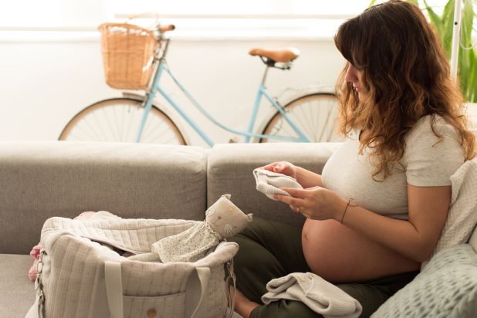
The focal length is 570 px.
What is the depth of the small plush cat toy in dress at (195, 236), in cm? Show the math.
Edge pixels: (133, 260), (230, 195)
True size ≈ 27.3 cm
Size in the image = √((230 − 133)² + (260 − 195)²) = 117 px
Distance = focal length × true size ÷ size in the image = 570 × 27.3 ÷ 117 = 133.0 cm
